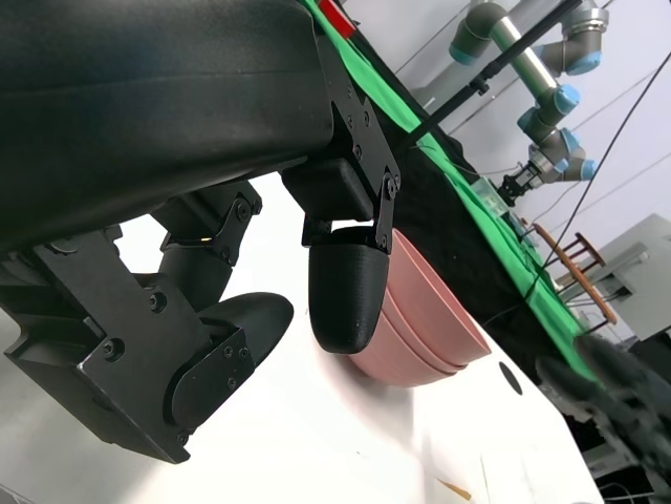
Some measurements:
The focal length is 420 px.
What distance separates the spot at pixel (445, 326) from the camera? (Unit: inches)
It's roughly 10.7 inches from the lens.

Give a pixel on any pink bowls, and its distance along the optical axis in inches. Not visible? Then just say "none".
(425, 332), 10.8 inches

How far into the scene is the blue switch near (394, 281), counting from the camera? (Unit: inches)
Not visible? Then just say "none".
none

